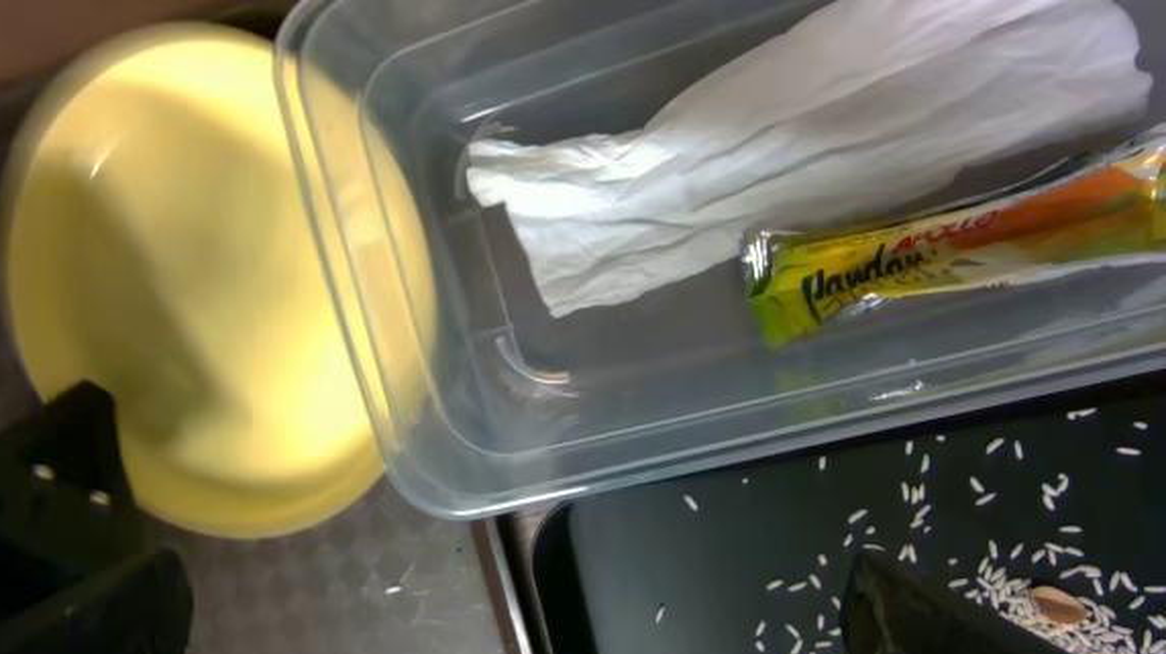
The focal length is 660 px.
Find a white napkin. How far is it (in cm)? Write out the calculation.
Location: (906, 88)
Edges: (776, 39), (844, 218)
Span in pixels = sqrt((844 - 776)^2 + (218 - 39)^2) = 191 px
True span: about 6.3 cm
Distance from the camera = focal length * true span / span in pixels = 660 * 6.3 / 191 = 21.8 cm
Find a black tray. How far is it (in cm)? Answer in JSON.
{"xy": [632, 553], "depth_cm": 26.1}
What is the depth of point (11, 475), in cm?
20.7
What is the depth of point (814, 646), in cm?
25.3
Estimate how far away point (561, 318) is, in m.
0.251
